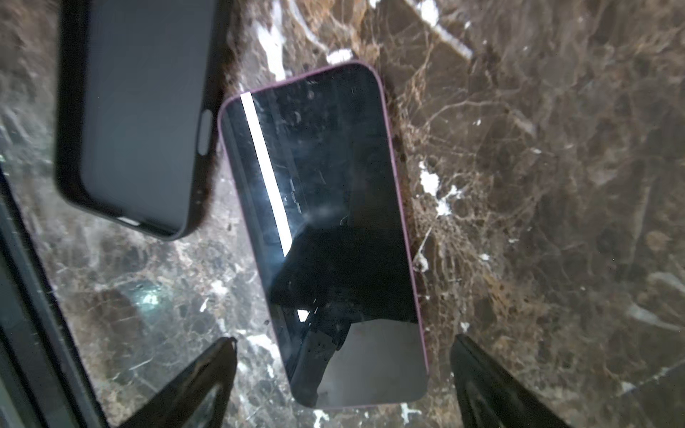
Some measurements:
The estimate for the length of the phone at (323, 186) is 15.0 centimeters.
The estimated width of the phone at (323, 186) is 7.1 centimeters.
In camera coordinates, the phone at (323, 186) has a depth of 10.5 centimeters.
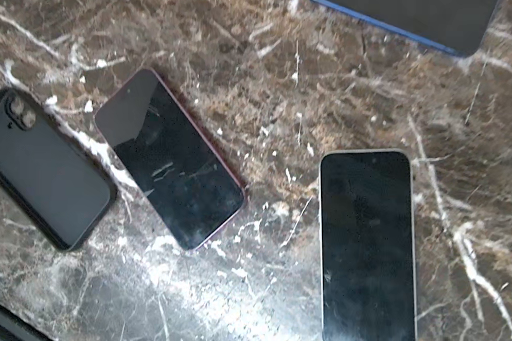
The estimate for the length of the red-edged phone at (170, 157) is 14.6 centimeters.
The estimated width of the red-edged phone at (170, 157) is 7.2 centimeters.
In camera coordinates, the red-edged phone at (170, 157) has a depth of 29.6 centimeters.
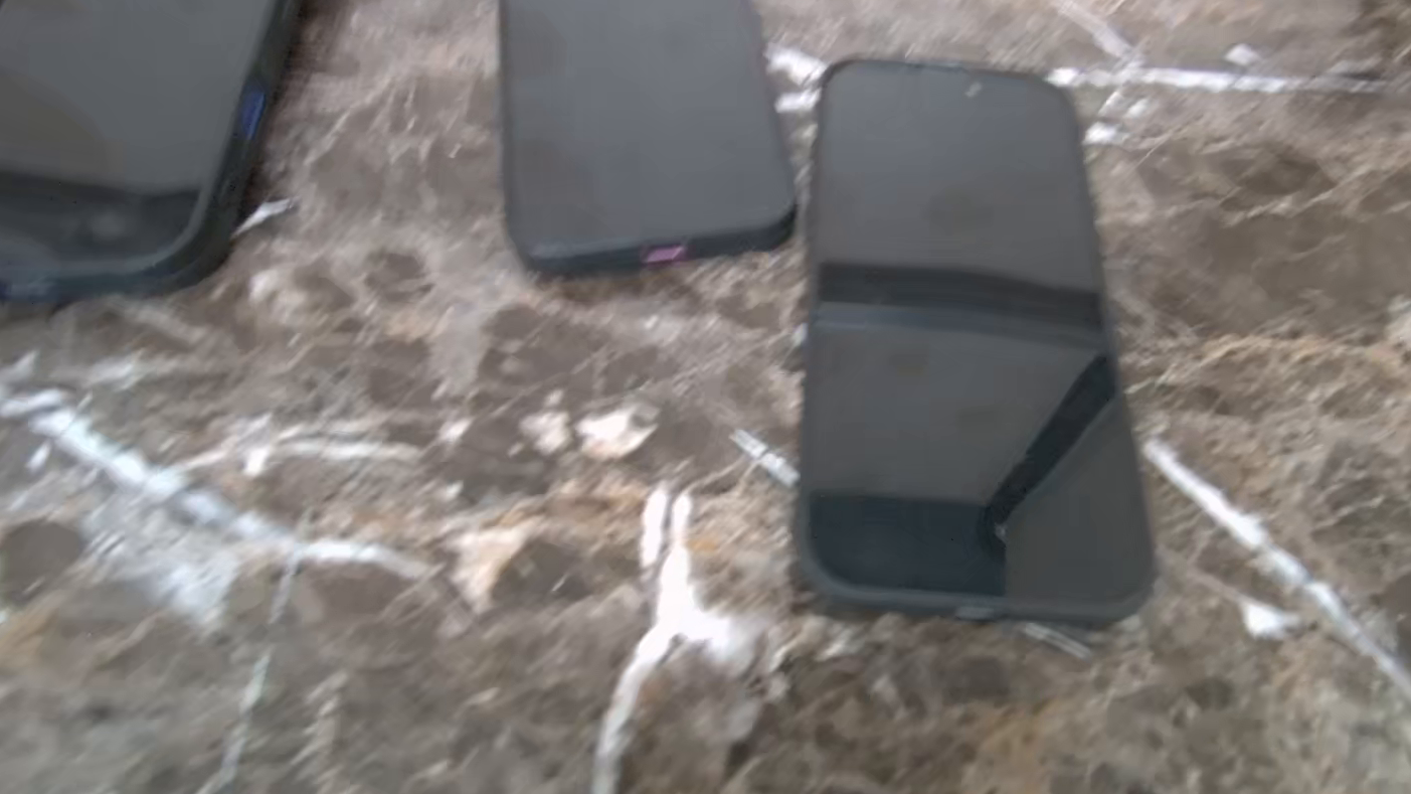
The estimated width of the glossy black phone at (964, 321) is 7.1 centimeters.
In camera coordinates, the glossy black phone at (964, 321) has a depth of 15.7 centimeters.
